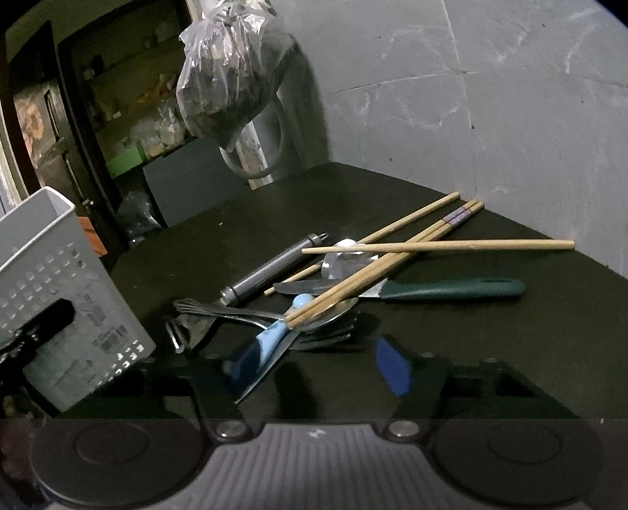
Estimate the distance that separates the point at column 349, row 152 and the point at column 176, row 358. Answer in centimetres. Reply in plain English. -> Roughly 44.6 cm.
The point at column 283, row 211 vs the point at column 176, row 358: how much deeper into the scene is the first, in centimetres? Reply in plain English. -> Depth difference is 20.1 cm.
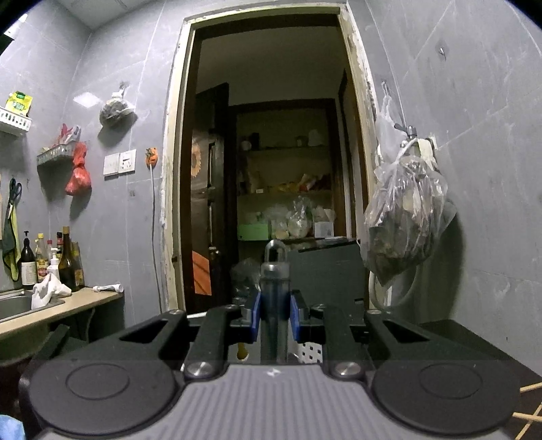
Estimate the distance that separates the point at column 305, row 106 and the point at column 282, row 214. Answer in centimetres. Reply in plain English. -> Roughly 98.8 cm.
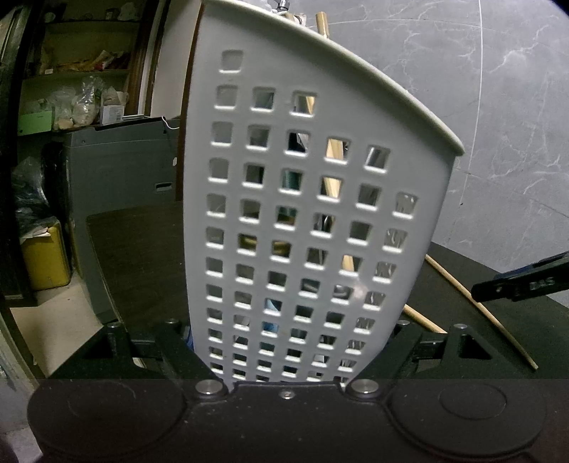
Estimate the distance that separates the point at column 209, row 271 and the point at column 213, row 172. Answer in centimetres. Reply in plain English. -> Roughly 3.0 cm.
